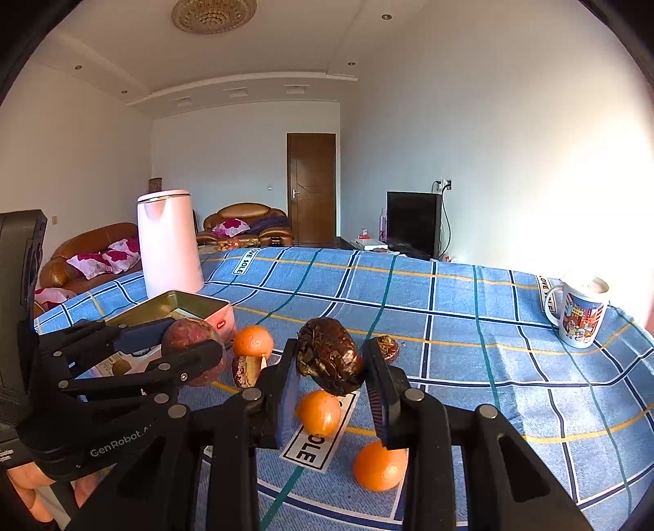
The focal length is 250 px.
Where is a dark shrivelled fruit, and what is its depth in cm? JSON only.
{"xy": [328, 353], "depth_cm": 9.8}
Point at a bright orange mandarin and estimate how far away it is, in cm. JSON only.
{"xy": [253, 340], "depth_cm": 25.1}
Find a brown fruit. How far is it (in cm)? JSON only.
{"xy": [184, 332], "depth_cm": 14.4}
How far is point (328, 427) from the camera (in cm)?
17.1
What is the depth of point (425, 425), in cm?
6.0
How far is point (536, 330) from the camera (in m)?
0.294
